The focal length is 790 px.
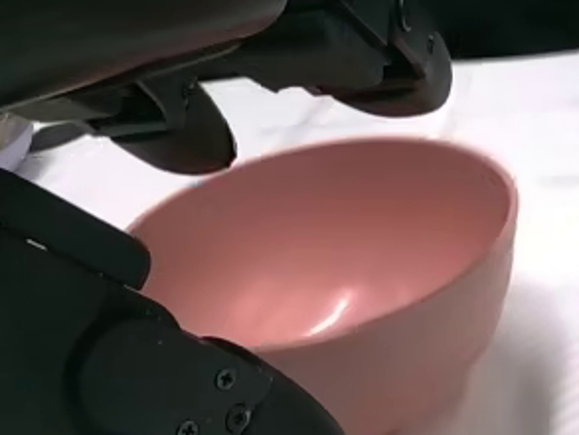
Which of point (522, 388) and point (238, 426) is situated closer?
point (238, 426)

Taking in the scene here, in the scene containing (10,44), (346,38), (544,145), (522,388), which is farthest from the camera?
(544,145)

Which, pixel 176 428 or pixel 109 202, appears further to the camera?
pixel 109 202

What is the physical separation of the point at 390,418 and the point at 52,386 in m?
0.105

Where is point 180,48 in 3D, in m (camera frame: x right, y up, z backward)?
(-0.012, 0.019, -0.087)

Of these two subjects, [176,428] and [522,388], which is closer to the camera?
[176,428]

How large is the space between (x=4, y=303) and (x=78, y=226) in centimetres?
2.6

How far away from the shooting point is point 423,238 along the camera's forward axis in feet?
0.818

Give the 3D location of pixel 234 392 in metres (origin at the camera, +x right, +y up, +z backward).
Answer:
(-0.008, -0.025, -0.112)

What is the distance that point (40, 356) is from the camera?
95mm

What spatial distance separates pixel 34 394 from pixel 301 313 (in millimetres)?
164

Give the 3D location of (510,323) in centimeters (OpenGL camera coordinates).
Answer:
(7.1, -3.4, -25.1)

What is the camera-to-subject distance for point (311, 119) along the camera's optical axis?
441mm

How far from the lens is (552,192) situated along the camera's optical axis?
1.049 ft

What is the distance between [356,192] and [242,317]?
2.22 inches

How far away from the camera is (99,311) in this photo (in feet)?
0.334

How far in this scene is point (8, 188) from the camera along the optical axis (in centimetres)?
11.1

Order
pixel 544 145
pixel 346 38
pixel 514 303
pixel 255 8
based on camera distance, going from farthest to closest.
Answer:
pixel 544 145
pixel 514 303
pixel 346 38
pixel 255 8

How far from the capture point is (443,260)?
24.3 centimetres

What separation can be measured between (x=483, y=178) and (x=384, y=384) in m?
0.080

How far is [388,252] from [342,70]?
0.430 ft

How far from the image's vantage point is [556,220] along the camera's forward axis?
300mm

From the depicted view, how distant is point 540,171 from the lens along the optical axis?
0.339 meters
